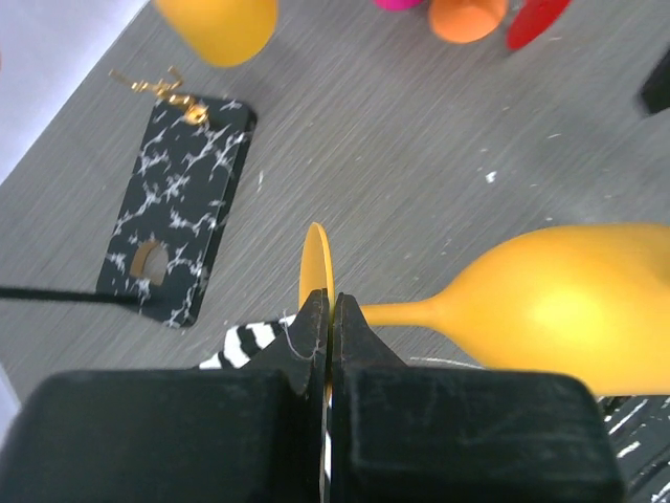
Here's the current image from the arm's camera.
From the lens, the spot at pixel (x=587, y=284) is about six inches away.
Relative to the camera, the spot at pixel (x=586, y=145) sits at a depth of fourteen inches.
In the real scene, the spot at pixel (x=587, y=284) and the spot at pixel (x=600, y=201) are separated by nine inches, point to point.
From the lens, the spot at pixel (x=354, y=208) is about sixteen inches away.
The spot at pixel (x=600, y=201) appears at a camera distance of fourteen inches.
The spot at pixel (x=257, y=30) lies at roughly thirteen inches from the camera.
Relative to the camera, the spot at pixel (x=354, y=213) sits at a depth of sixteen inches.
